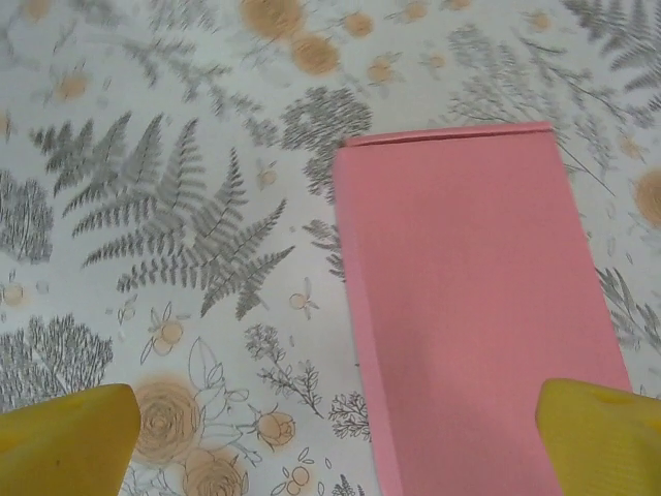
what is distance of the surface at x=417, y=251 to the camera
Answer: It's roughly 20.7 centimetres from the lens.
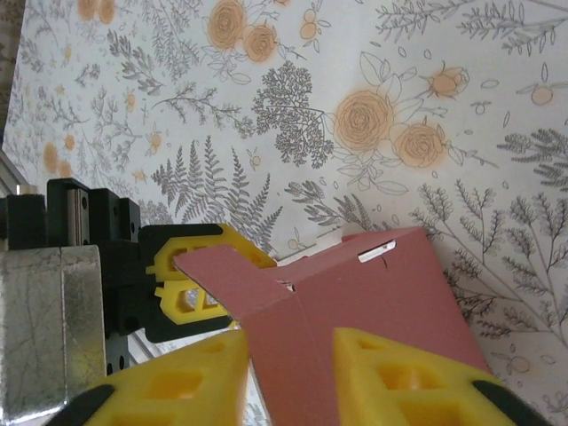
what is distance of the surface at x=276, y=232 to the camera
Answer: It's roughly 27.6 centimetres from the lens.
